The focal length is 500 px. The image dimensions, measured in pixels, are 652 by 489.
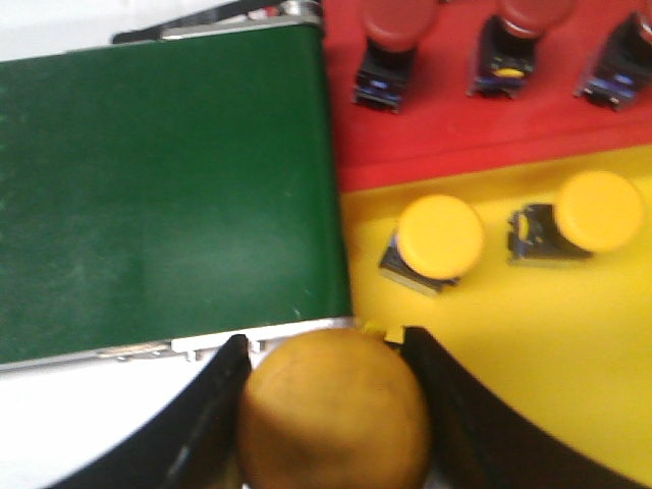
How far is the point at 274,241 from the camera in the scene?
8.92 inches

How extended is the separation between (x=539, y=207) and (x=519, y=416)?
0.636 feet

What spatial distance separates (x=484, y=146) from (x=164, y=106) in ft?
0.55

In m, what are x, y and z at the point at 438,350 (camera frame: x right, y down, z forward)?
(0.023, 0.023, 0.100)

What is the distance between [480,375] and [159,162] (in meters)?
0.20

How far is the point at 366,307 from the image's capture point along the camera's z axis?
11.21 inches

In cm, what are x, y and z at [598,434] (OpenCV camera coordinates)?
(14.6, 10.7, 26.8)

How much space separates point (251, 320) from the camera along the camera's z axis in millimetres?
218

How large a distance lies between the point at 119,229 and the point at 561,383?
0.24 metres

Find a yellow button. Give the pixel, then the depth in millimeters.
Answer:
(334,413), 86 millimeters

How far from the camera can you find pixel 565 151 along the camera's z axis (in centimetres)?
27.4

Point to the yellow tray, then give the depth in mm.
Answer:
[488, 325], 282 mm

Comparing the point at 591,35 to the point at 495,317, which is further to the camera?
the point at 591,35

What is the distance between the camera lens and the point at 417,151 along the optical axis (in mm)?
304

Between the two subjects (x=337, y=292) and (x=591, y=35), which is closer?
(x=337, y=292)

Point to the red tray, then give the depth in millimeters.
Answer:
[448, 127], 307 millimeters

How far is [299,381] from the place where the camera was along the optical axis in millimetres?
88

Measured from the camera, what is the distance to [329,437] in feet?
0.28

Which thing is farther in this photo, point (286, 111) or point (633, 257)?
point (633, 257)

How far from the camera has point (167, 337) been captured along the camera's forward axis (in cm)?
21.7
